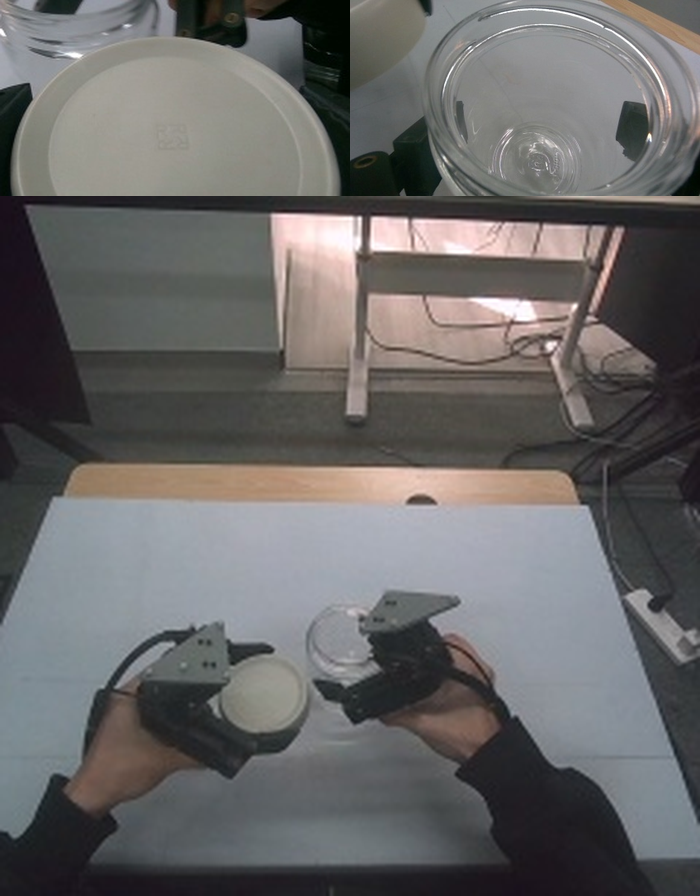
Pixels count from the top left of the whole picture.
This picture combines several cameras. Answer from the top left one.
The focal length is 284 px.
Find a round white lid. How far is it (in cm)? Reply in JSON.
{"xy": [176, 164], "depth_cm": 7.1}
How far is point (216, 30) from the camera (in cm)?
18.3
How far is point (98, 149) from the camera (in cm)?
7.2
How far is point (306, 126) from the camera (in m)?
0.076
